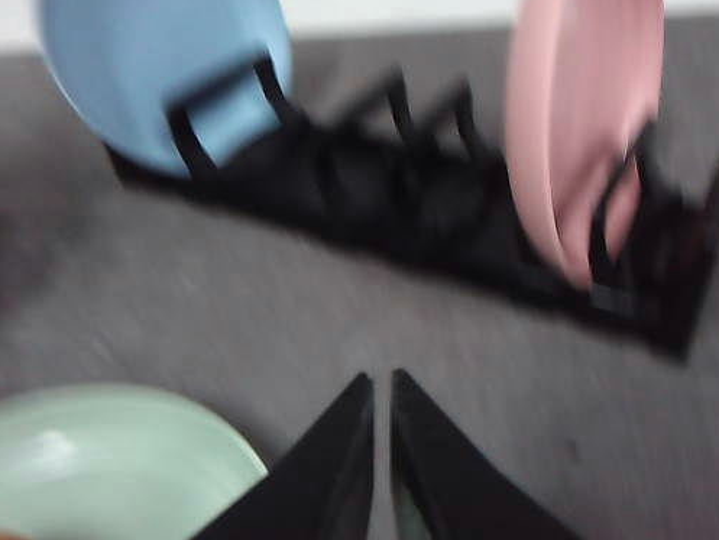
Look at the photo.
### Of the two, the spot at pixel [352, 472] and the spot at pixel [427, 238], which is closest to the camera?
spot at pixel [352, 472]

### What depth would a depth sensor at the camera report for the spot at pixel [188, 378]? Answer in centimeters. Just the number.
33.8

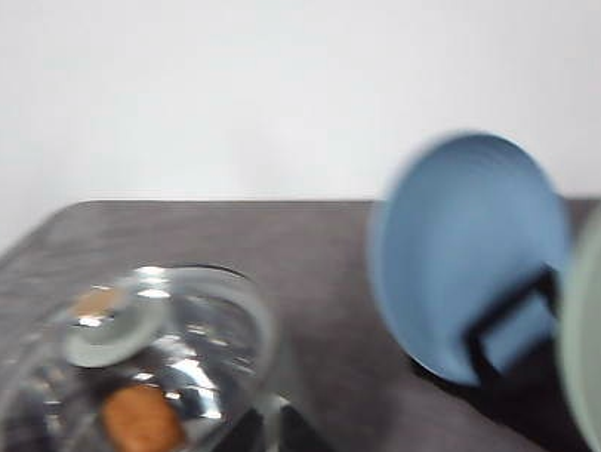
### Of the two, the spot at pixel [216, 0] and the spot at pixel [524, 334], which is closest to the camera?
spot at pixel [524, 334]

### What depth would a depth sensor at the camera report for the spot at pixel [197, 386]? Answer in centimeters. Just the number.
58.3

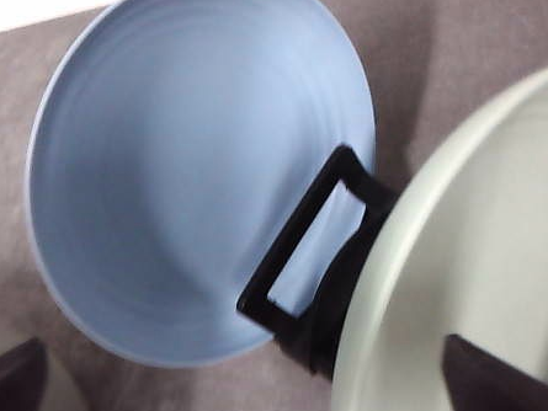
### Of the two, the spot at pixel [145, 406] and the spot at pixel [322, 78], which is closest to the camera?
spot at pixel [322, 78]

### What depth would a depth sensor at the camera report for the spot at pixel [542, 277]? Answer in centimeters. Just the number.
22.0

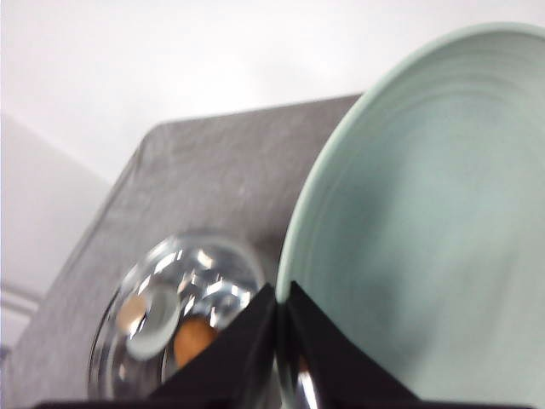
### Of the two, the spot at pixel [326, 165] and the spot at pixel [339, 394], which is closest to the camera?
spot at pixel [339, 394]

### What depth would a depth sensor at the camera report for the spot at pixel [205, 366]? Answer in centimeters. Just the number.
7.7

